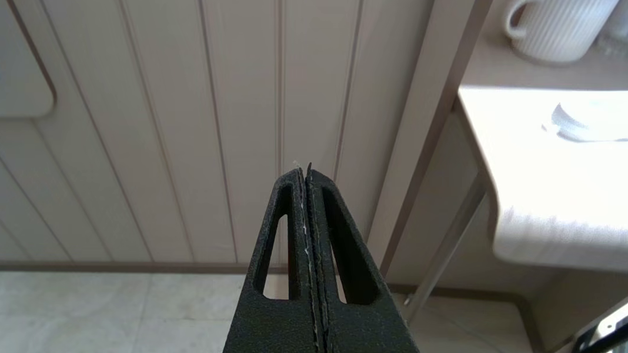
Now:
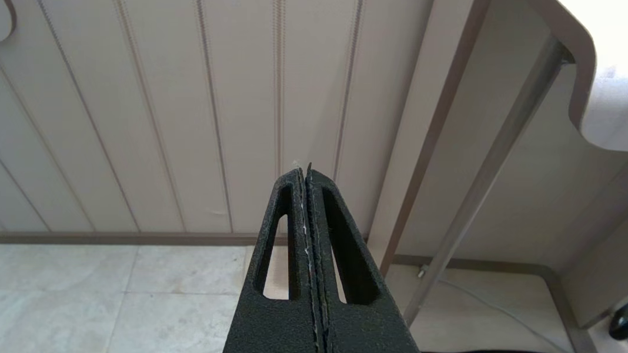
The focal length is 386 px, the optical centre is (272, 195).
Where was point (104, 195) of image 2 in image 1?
[123, 231]
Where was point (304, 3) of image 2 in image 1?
[301, 87]
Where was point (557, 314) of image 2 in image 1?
[527, 339]
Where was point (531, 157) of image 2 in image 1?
hidden
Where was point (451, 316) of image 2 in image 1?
[433, 341]
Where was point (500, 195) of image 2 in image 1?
[474, 236]
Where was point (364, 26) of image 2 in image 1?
[352, 105]
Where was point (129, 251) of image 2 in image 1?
[143, 279]
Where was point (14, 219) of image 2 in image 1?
[40, 250]
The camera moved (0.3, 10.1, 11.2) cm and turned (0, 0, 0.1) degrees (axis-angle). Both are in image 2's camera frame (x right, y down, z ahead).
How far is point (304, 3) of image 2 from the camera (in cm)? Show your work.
Same point in image 1: (301, 87)
Lens distortion: small
With the camera's turn undone = (301, 87) rotated by (0, 0, -0.1) degrees = (301, 87)
Shift in y = 87 - 3 = 84 px
Pixels from centre = 87 - 195 = -108 px
Depth = (focal length × move down - pixels from centre × move ahead) / shift = (386 × 10.1 - (-108) × 11.2) / 84 = (3898.6 - (-1209.6)) / 84 = 5108.2 / 84 = 60.8 cm
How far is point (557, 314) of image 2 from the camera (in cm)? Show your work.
Same point in image 1: (527, 339)
Lens distortion: small
With the camera's turn undone = (527, 339) rotated by (0, 0, -0.1) degrees = (527, 339)
Shift in x = 527 - 557 = -30 px
Pixels from centre = 527 - 272 = 255 px
Depth = (focal length × move right - pixels from centre × move ahead) / shift = (386 × 0.3 - 255 × 11.2) / (-30) = (115.8 - 2856) / (-30) = -2740.2 / (-30) = 91.3 cm
